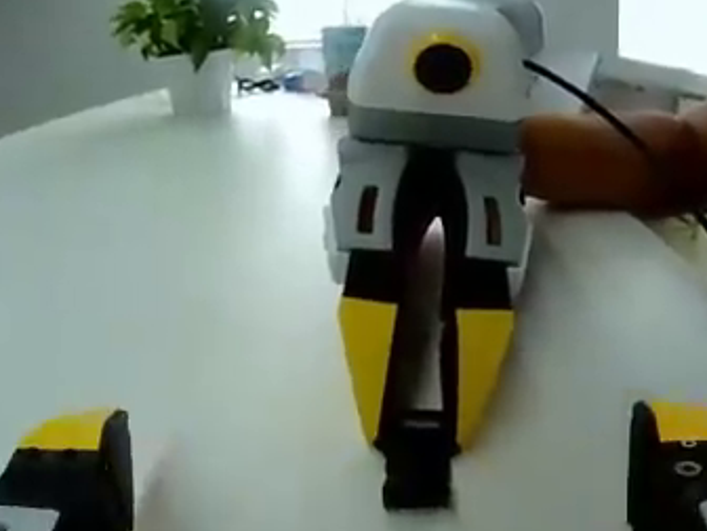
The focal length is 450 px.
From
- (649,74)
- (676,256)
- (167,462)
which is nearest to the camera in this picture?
(167,462)

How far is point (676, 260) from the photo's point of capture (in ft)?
0.84

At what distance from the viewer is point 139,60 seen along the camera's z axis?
2.03m

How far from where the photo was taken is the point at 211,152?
539 mm

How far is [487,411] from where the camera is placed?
0.530 ft

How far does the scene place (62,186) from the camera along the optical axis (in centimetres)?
43.0

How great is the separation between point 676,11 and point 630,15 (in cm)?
34.7

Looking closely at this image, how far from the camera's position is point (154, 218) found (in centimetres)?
34.1

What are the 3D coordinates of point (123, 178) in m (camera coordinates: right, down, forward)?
(-0.262, -0.091, 0.449)

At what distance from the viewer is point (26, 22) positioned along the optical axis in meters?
1.86

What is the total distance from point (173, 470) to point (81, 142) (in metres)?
0.72

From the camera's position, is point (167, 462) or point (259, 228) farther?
point (259, 228)

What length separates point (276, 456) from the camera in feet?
0.48

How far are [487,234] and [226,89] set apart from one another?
0.82 metres

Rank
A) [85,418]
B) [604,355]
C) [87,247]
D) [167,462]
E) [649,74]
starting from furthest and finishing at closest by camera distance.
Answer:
[649,74] → [87,247] → [604,355] → [167,462] → [85,418]

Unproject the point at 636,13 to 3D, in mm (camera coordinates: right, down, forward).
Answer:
(1546, -1315, 1769)

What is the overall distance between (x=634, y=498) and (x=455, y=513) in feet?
0.20

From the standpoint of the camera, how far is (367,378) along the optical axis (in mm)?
150

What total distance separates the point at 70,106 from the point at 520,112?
2749 mm

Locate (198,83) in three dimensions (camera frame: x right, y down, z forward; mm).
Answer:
(-310, -350, 788)

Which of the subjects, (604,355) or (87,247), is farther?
(87,247)

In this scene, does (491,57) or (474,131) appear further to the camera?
(474,131)

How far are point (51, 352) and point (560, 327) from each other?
0.26 metres
